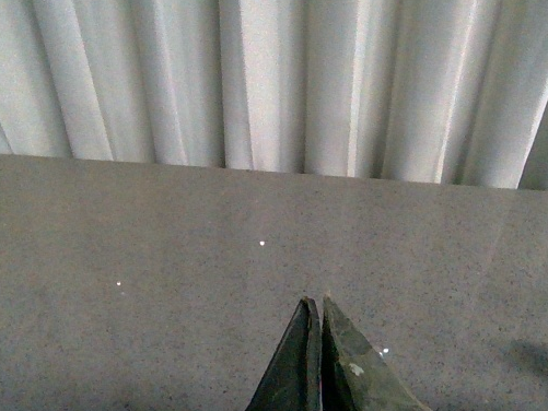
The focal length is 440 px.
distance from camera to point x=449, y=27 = 56.7 cm
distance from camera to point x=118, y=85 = 67.6 cm
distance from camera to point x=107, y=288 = 46.8 cm
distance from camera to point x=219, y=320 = 42.3 cm
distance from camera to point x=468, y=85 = 62.5 cm
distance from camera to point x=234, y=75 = 63.3 cm
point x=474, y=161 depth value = 68.8 cm
